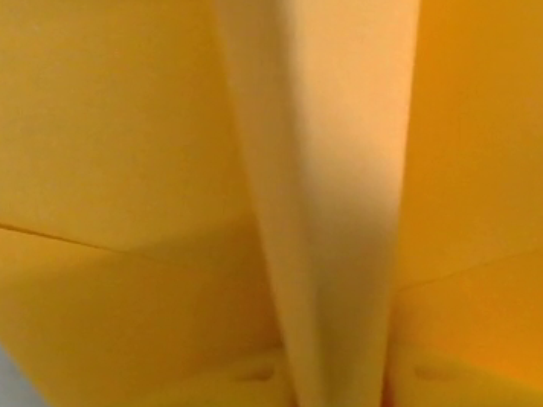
**Say how far pixel (90, 294) is from pixel (6, 107). (Unit: centimetres)**
2.8 cm

**Is the separation between pixel (6, 107) and the camera under 6.4 cm?
Options: No | Yes**
No

**Report the depth value at pixel (8, 72).
Options: 4.9 cm | 7.9 cm**
7.9 cm

**Roughly how far is pixel (171, 81) from pixel (345, 197) in the actual scene?
Options: 1.8 cm | 0.7 cm | 1.1 cm | 3.0 cm**
3.0 cm

**How far does the camera sit from pixel (171, 81)?
Options: 7.9 cm | 3.9 cm**
7.9 cm

**How far off is pixel (90, 294) from whoever took this picture?
Options: 22.0 cm | 8.9 cm | 14.0 cm**
8.9 cm

**Depth estimate for pixel (345, 197), please.
Options: 4.2 cm | 6.4 cm**
6.4 cm

**Let me know the depth of pixel (340, 264).
Options: 6.6 cm | 3.9 cm**
6.6 cm

